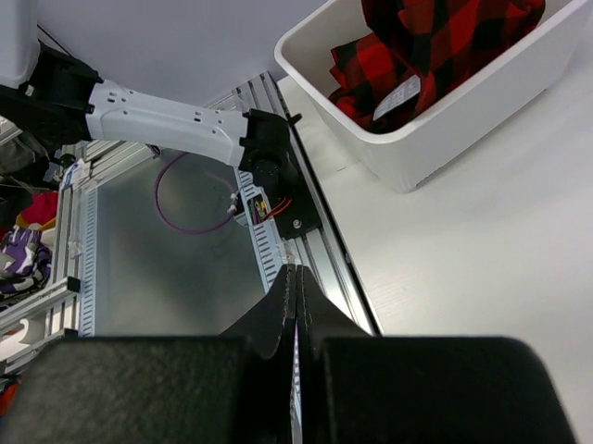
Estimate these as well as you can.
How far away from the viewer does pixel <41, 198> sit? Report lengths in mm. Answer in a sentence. In camera coordinates, pixel <41, 198> has a depth of 2118 mm.
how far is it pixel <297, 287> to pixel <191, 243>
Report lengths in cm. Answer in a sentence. As the crow flies, pixel <297, 287> to pixel <191, 243> is 56.6 cm.
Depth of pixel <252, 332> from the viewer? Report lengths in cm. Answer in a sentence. Looking through the camera, pixel <252, 332> is about 8.0 cm away.
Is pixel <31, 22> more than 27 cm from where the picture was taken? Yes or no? Yes.
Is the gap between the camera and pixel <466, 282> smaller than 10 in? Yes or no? No.
